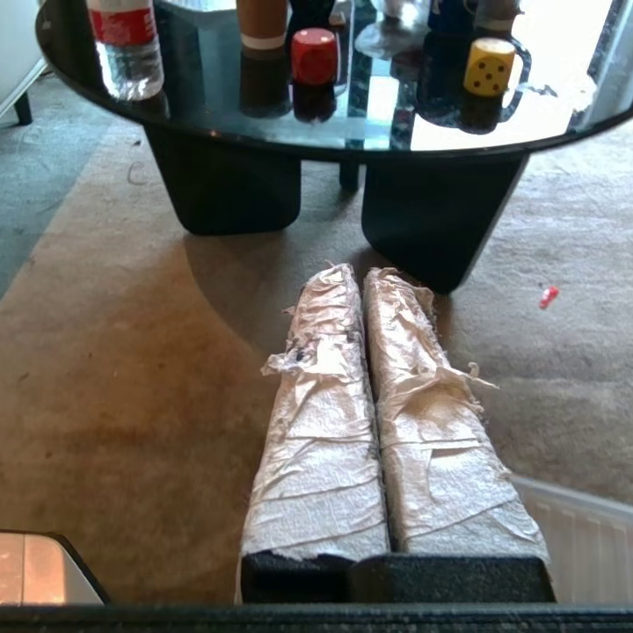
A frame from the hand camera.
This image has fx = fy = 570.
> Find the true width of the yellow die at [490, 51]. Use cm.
Around 4.9cm.
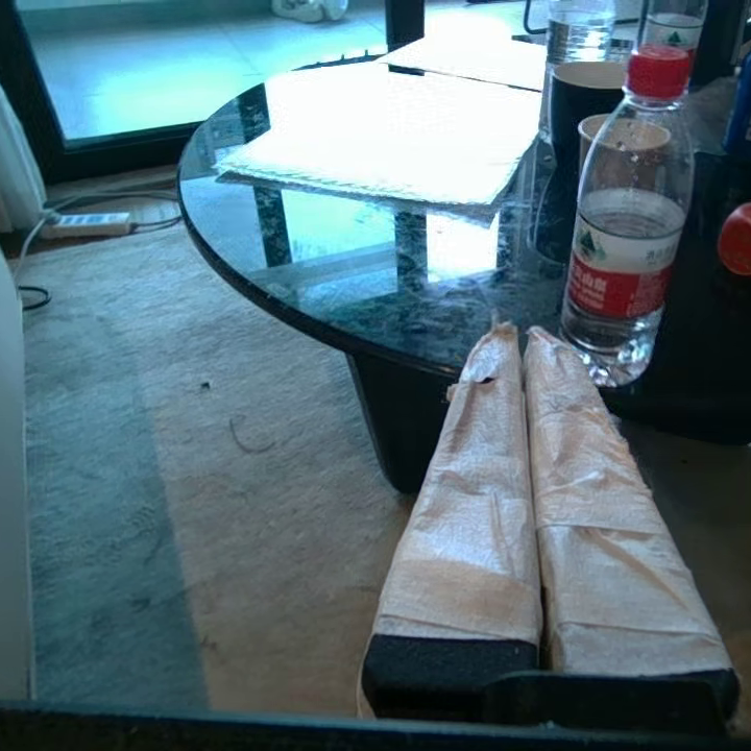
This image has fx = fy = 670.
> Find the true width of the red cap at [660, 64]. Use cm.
Around 3.2cm.
